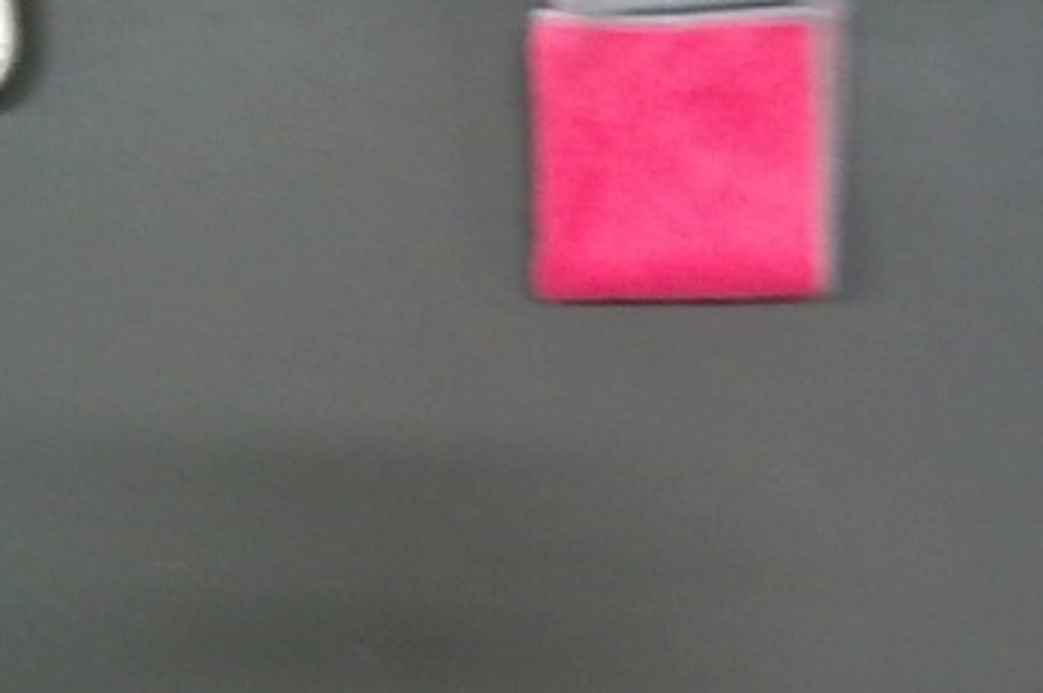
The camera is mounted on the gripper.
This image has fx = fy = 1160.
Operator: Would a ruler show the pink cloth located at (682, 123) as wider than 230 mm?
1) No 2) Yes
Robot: 1) No
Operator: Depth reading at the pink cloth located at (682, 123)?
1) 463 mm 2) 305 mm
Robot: 1) 463 mm
